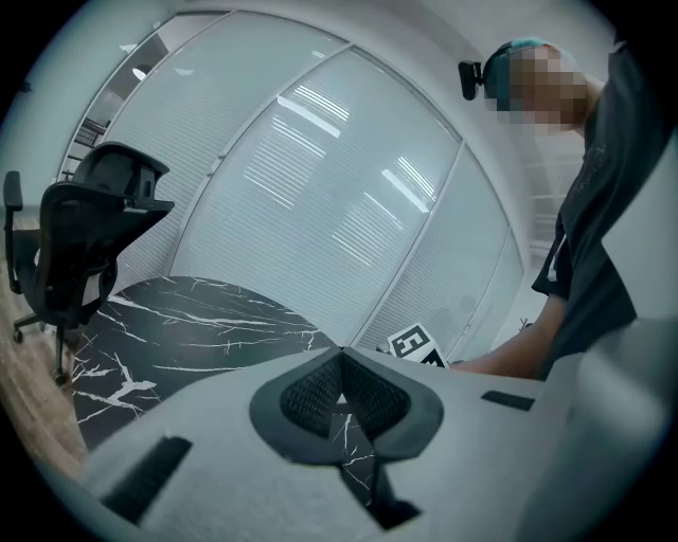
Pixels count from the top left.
How much distance separates the camera from pixel x=471, y=350?
137.4 cm
Where along the depth axis is pixel x=395, y=170, counting from the camera?
78.9 cm
Quick one: pixel x=390, y=283 or pixel x=293, y=233, which is farther out from the camera?
Pixel x=390, y=283
Find the distance between pixel x=295, y=244 and the camera.
73.0 cm
